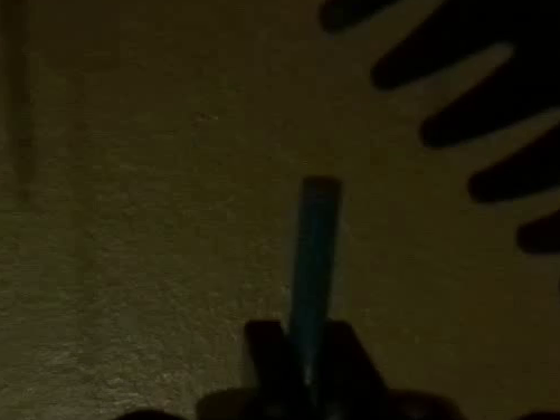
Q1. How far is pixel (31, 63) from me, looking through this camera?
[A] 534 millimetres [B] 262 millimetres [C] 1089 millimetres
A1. [B] 262 millimetres

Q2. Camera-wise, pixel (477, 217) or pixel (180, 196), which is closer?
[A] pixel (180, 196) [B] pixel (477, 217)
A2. [A] pixel (180, 196)

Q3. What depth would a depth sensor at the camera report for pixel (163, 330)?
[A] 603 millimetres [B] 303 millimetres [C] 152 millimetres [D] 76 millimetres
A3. [B] 303 millimetres

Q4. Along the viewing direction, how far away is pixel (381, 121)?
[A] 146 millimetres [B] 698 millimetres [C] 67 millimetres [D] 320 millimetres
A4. [D] 320 millimetres

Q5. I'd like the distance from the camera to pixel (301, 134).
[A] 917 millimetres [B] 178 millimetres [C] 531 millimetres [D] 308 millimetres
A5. [D] 308 millimetres

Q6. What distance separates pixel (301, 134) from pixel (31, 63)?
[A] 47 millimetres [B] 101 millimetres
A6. [B] 101 millimetres

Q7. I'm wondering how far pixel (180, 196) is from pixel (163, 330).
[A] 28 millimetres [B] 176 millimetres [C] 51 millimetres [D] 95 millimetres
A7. [C] 51 millimetres

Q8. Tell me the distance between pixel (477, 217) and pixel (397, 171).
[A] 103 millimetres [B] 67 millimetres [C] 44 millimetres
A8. [C] 44 millimetres

